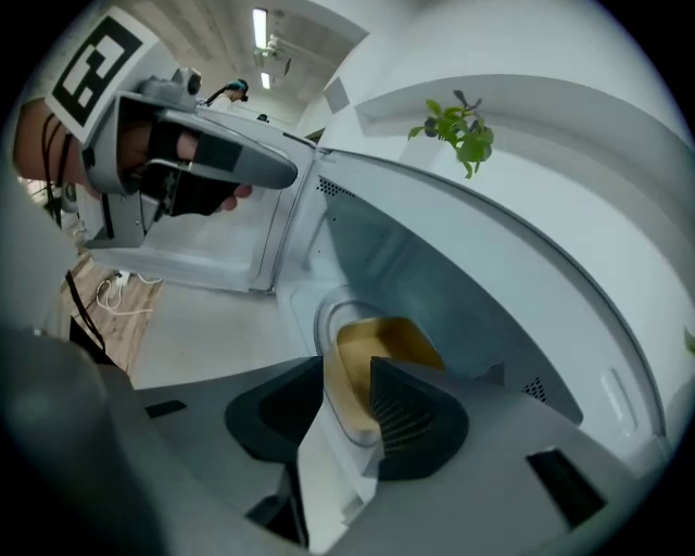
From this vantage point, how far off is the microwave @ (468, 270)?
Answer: about 2.5 inches
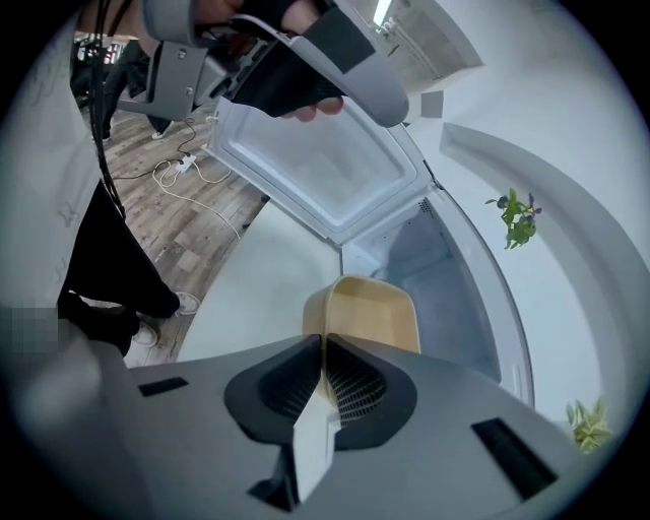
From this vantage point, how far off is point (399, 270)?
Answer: about 17.5 inches
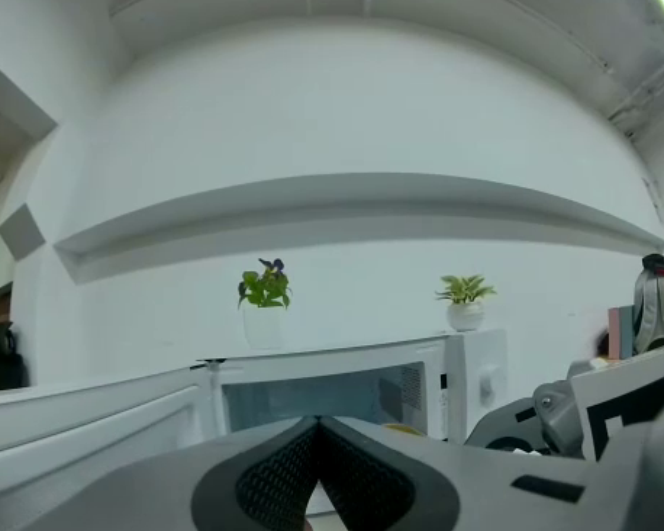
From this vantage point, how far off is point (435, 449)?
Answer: about 2.2 inches
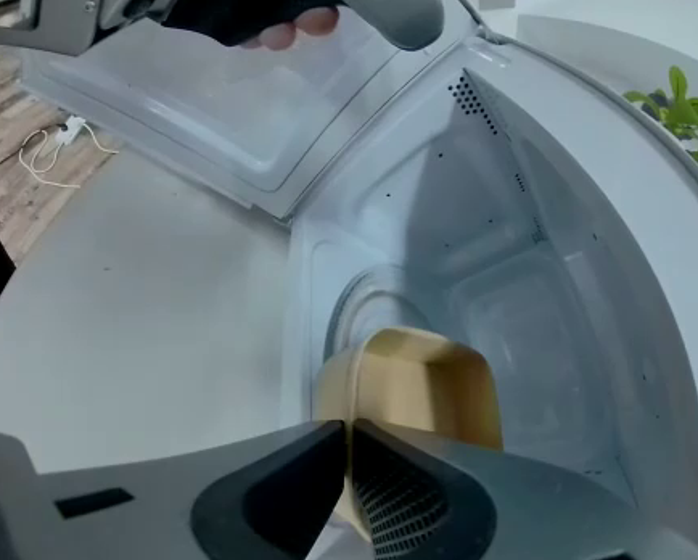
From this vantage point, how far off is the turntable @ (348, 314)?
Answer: about 8.5 inches
